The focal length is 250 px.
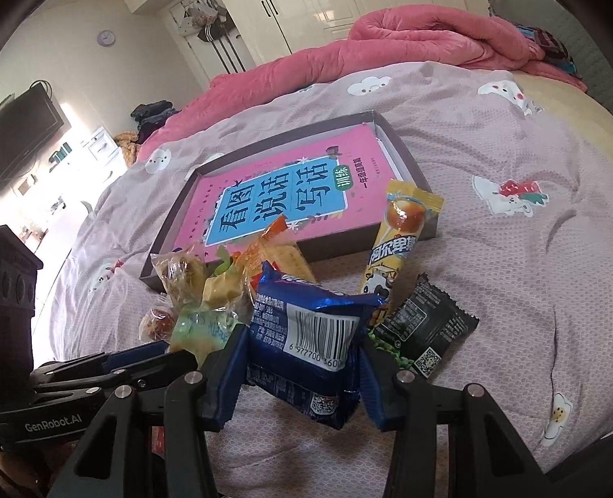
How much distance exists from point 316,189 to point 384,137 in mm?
118

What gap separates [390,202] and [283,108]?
0.44m

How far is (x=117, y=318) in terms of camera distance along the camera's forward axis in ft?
0.82

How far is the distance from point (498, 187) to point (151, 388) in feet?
1.11

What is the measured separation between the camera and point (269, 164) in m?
0.35

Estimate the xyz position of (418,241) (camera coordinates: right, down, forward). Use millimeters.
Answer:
(89, -7, 183)

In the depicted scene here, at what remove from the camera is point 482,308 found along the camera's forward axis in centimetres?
12.6

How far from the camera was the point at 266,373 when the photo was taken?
105 mm

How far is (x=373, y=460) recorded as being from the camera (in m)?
0.10

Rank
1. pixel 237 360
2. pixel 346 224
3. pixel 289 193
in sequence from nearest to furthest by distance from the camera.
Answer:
pixel 237 360, pixel 346 224, pixel 289 193

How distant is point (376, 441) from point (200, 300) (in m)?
0.16

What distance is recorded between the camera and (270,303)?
107 millimetres

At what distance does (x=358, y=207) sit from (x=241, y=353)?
0.574ft

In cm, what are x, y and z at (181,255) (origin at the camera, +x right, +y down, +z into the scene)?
(-10.2, 0.4, 18.4)

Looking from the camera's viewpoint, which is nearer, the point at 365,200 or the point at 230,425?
the point at 230,425

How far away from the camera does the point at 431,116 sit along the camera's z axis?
0.881 feet

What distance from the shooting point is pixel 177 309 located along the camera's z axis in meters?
0.19

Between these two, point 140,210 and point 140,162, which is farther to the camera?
point 140,162

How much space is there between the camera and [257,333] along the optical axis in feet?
0.35

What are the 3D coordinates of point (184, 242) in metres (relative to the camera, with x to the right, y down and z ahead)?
(-0.158, -0.011, 0.294)

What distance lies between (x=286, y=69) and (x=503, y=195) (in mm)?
703

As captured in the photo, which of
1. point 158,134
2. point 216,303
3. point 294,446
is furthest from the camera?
point 158,134

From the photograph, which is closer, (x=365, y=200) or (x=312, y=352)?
(x=312, y=352)
